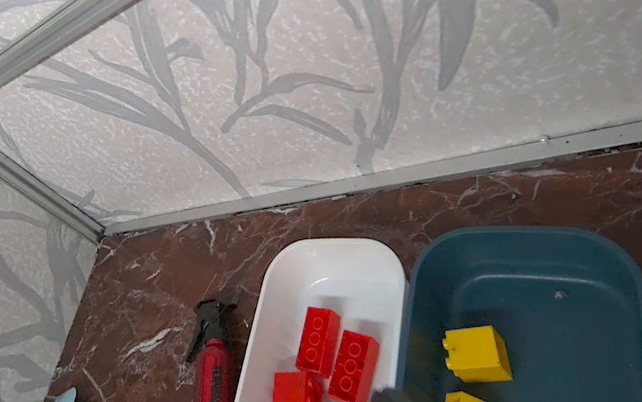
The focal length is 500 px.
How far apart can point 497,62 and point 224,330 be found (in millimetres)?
422

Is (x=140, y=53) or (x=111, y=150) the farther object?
(x=111, y=150)

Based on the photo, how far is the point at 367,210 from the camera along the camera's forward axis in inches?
26.61

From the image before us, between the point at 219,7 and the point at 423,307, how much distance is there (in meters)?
0.34

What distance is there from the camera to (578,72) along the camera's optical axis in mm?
559

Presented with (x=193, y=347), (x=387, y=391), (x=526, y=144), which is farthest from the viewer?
(x=193, y=347)

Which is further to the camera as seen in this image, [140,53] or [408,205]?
[408,205]

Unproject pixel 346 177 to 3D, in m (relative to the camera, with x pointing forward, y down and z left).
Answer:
(0.741, -0.033, -0.026)

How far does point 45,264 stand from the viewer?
0.90 m

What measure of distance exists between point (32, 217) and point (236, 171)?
441 mm

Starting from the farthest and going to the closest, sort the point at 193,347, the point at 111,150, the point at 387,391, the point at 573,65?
1. the point at 111,150
2. the point at 193,347
3. the point at 573,65
4. the point at 387,391

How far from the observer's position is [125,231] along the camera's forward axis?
3.099 feet

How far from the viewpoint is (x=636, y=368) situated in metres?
0.48

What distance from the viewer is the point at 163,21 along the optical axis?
1.762ft

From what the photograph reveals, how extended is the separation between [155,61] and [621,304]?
50.0cm

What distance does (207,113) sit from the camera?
66.6 centimetres

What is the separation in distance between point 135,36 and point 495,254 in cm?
43.5

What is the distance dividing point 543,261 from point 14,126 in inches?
29.07

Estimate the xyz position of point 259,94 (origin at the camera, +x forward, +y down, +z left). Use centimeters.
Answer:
(62.6, -12.4, 7.9)

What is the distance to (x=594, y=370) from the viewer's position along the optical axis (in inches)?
19.56

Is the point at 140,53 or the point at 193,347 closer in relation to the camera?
the point at 140,53

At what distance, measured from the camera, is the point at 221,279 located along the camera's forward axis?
740 millimetres

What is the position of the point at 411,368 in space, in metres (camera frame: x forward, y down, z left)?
(0.502, 0.132, -0.068)
